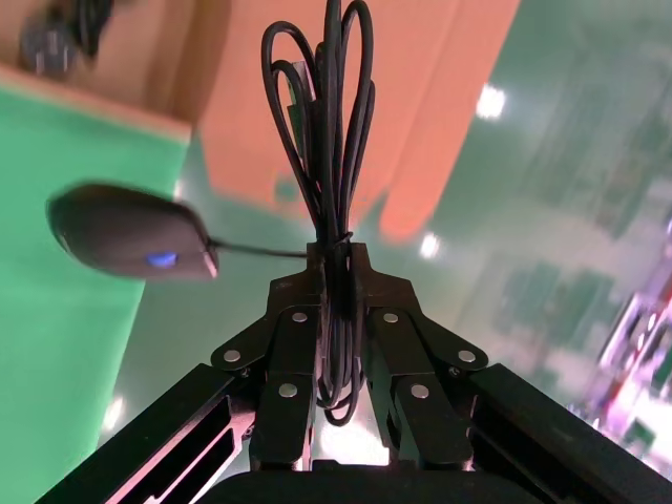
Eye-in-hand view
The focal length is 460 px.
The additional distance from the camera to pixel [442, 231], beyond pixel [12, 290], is 23.0 inches.
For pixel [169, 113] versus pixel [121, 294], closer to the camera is pixel [169, 113].
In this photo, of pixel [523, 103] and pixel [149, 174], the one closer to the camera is pixel [149, 174].
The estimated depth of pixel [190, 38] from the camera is 14.9 inches.
